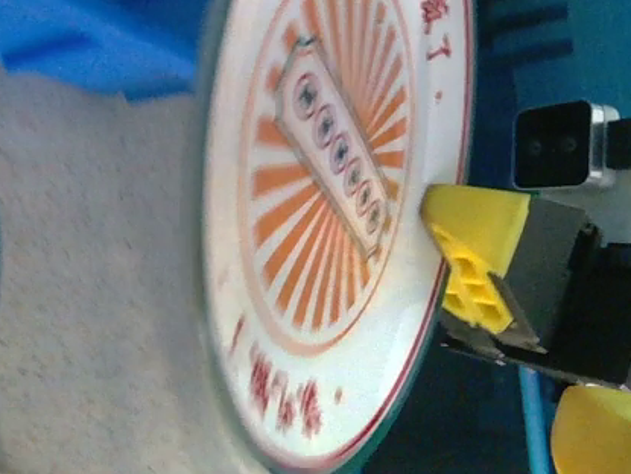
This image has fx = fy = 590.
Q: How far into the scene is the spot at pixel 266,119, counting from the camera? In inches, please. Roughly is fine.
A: 5 in
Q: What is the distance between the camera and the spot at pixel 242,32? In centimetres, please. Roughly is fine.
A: 11 cm
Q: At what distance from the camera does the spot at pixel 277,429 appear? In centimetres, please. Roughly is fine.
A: 15 cm
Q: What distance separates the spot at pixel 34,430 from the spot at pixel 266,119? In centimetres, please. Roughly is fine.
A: 24 cm
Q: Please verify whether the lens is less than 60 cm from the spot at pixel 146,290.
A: yep
